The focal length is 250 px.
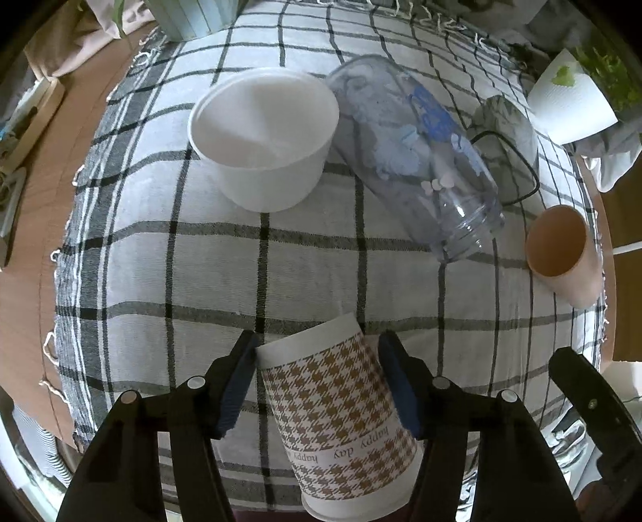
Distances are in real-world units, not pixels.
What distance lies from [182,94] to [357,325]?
0.229 meters

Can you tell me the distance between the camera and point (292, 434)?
0.290 feet

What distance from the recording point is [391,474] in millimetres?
77

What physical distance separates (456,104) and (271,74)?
0.209 m

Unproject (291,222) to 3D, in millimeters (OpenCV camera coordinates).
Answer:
(-16, -30, 148)

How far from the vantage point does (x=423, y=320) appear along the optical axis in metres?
0.150

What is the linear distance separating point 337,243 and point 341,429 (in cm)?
10.4

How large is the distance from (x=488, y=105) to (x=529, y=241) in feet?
0.432

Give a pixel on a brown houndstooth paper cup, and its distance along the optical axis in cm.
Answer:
[341,418], 8.5 cm

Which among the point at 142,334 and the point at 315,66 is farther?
the point at 315,66

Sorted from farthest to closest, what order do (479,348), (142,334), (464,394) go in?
(479,348)
(142,334)
(464,394)

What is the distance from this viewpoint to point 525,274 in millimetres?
168

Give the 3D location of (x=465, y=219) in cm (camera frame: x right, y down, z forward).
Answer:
(7.2, -2.6, 10.4)

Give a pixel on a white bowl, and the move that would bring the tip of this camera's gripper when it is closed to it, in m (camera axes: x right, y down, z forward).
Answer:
(264, 136), offset (-0.030, -0.113, -0.006)

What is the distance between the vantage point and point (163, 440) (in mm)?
118

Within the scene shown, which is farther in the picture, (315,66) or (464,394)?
(315,66)

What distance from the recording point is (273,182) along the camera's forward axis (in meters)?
0.100

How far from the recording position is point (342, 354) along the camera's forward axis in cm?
9.8

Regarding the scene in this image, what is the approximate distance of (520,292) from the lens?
165 millimetres
